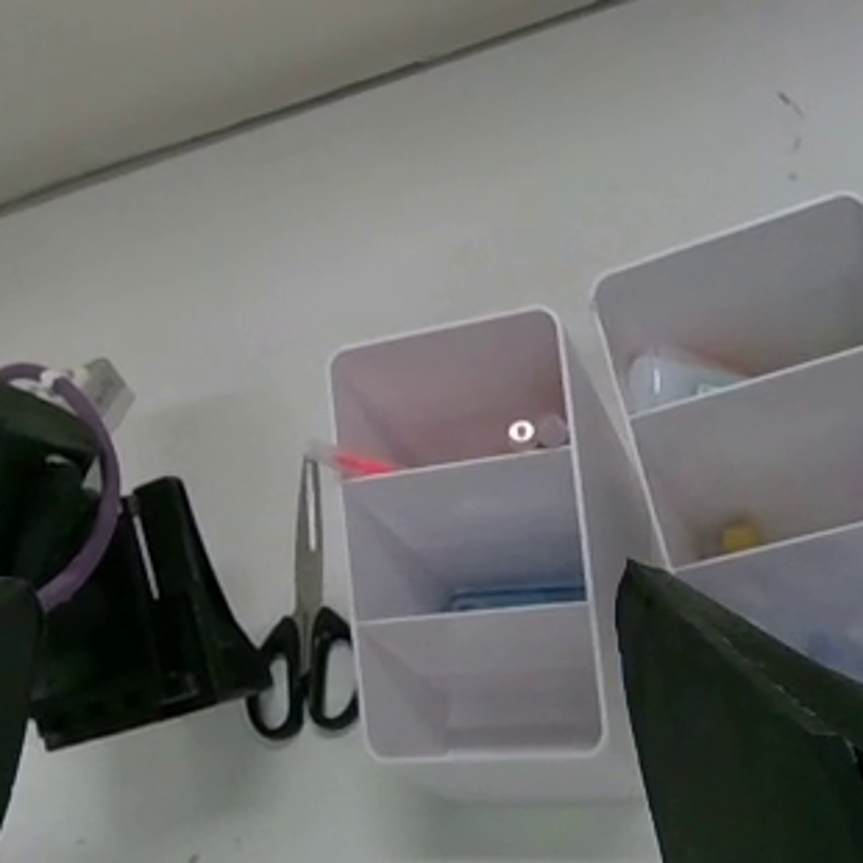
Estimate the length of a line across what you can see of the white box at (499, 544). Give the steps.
Actual span ≈ 18.5 cm
Endpoints: (479, 322), (522, 799)
Apparent span = √((522 - 479)² + (799 - 322)²) = 479 px
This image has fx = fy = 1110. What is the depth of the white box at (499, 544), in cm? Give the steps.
Depth = focal length × actual span / apparent span = 1110 × 18.5 / 479 = 42.9 cm
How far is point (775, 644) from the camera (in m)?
0.113
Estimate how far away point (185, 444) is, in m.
0.643
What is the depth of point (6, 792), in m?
0.136
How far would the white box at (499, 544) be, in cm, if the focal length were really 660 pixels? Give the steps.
Depth = focal length × actual span / apparent span = 660 × 18.5 / 479 = 25.5 cm
